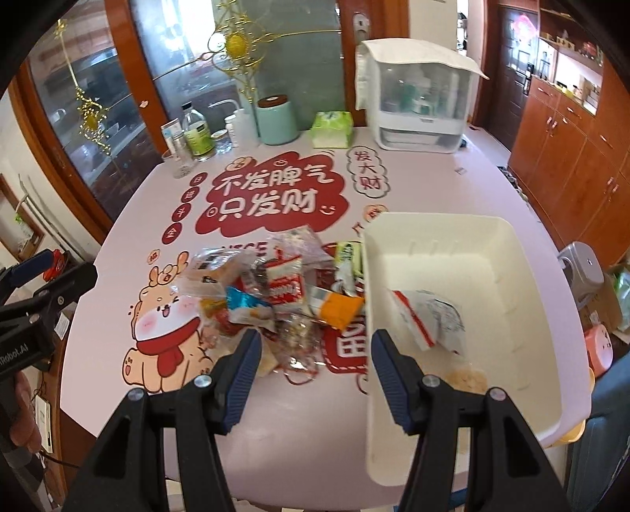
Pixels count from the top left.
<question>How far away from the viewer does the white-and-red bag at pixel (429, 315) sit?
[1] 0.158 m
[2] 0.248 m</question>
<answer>[2]</answer>
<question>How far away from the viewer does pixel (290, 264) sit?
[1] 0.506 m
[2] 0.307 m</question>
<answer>[2]</answer>
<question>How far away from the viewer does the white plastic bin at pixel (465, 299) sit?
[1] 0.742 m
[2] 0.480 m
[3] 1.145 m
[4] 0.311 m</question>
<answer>[4]</answer>
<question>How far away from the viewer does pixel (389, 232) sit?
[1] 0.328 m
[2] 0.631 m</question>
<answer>[1]</answer>
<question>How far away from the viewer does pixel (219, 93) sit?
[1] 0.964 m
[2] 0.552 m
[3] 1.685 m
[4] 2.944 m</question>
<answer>[2]</answer>
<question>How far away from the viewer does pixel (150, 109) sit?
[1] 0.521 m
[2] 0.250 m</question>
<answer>[1]</answer>
